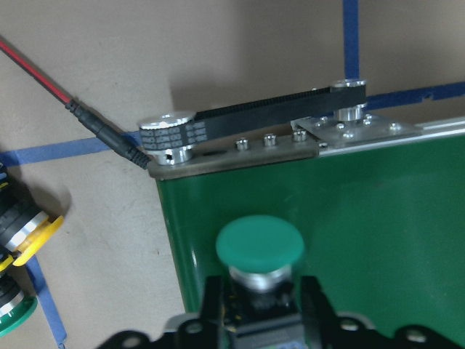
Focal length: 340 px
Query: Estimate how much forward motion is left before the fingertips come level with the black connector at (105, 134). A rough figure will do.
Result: About 6 cm.
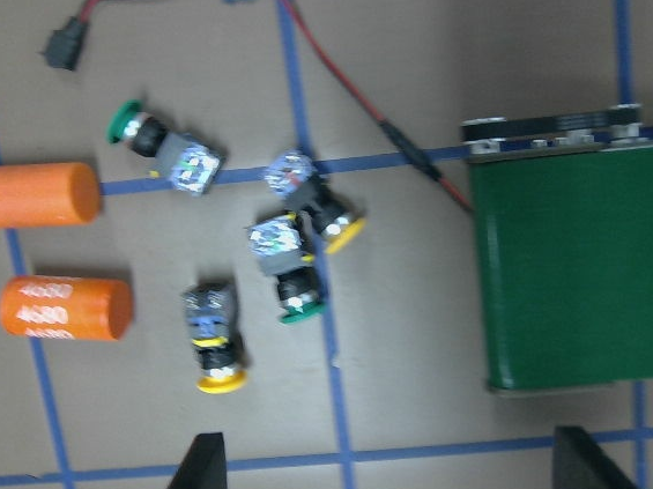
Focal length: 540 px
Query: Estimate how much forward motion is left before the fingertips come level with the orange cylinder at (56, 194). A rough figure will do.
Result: About 21 cm.
